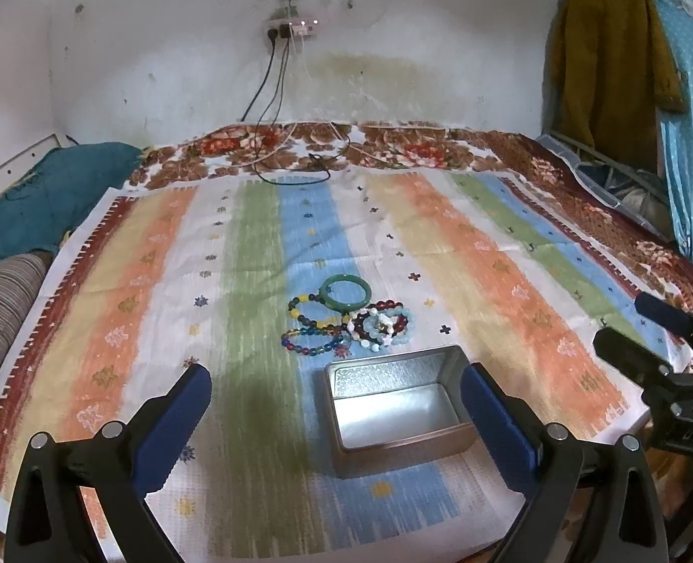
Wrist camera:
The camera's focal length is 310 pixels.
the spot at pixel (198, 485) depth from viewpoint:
21.7 cm
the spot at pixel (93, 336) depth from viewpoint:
33.6 cm
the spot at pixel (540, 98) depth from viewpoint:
104.3 cm
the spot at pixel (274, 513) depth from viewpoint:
20.7 cm
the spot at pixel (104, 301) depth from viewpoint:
39.3 cm
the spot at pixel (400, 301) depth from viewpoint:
44.1 cm
